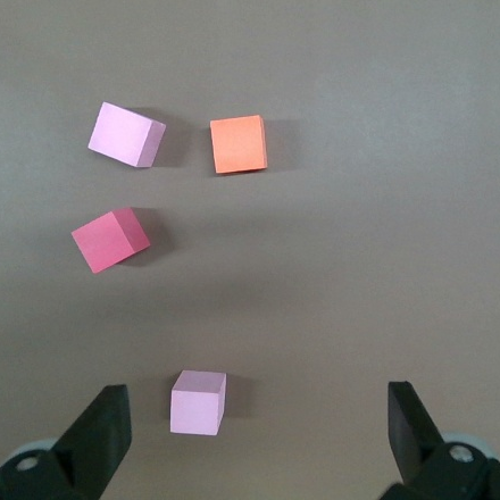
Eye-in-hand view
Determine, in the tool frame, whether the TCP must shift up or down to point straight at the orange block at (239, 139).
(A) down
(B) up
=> B
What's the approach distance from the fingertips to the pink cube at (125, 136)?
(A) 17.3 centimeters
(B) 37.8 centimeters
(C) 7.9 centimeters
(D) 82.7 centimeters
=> B
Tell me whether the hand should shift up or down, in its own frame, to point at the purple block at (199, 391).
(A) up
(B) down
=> B
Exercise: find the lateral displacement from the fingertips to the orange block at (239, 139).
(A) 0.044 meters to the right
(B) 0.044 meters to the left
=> B
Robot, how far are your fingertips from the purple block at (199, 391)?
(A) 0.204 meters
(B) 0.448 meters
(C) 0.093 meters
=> B
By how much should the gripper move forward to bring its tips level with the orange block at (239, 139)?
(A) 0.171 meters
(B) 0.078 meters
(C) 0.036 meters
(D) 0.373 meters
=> D
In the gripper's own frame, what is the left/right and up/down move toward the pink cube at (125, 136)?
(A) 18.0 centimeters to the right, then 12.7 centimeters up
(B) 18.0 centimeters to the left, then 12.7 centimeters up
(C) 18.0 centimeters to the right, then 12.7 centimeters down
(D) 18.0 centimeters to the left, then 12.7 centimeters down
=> B
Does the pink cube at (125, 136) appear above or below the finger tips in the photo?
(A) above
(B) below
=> A
